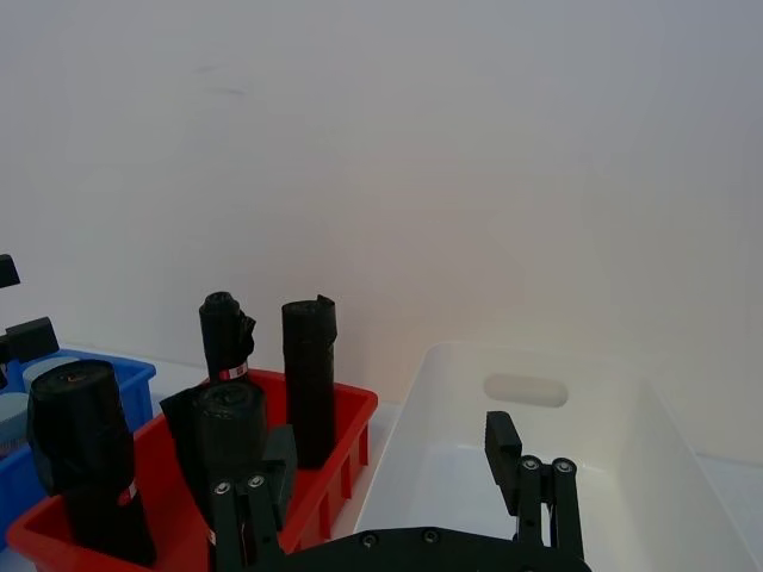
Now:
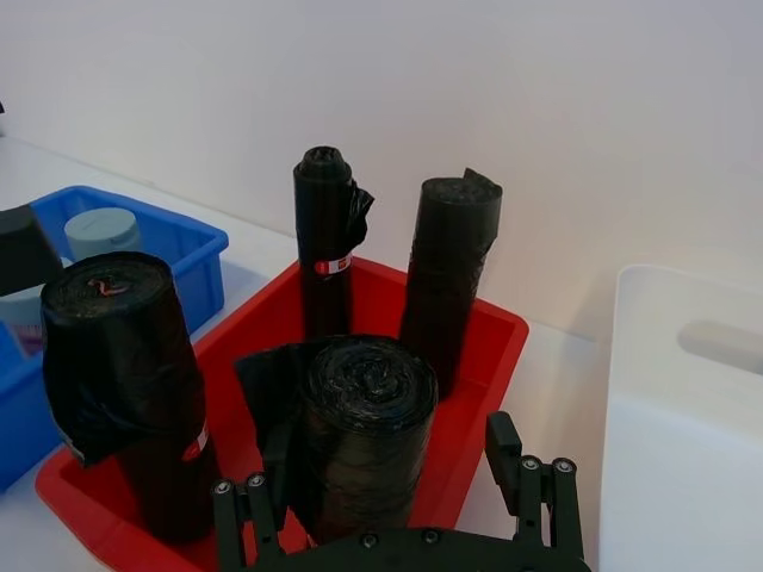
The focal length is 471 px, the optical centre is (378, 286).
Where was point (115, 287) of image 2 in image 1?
[77, 377]
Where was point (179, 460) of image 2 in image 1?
[115, 503]
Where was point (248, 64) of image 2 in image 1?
[170, 244]
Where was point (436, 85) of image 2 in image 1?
[301, 244]
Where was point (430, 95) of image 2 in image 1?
[299, 252]
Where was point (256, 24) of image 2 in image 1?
[175, 217]
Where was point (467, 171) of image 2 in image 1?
[319, 296]
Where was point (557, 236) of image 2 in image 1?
[402, 336]
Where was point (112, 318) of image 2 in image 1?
[76, 392]
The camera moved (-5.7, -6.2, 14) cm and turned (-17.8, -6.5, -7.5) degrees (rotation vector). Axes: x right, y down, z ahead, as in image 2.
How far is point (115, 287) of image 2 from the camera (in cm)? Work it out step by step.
In image 1: (77, 377)
Lens distortion: small
Corrected for the turn = (77, 377) rotated by (17.8, 6.5, 7.5) degrees = (148, 194)
Parallax in y = 194 - 287 = -93 px
Pixels from centre = 194 - 286 = -92 px
Depth = (focal length × move down - pixels from centre × move ahead) / parallax = (471 × (-6.2) - (-92) × 14) / (-93) = (-2920.2 - (-1288)) / (-93) = -1632.2 / (-93) = 17.6 cm
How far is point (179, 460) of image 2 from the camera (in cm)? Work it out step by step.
In image 1: (115, 503)
Lens distortion: small
Corrected for the turn = (115, 503) rotated by (17.8, 6.5, 7.5) degrees = (184, 309)
Parallax in y = 309 - 460 = -151 px
Pixels from centre = 309 - 286 = 23 px
Depth = (focal length × move down - pixels from centre × move ahead) / parallax = (471 × (-6.2) - 23 × 14) / (-151) = (-2920.2 - 322) / (-151) = -3242.2 / (-151) = 21.5 cm
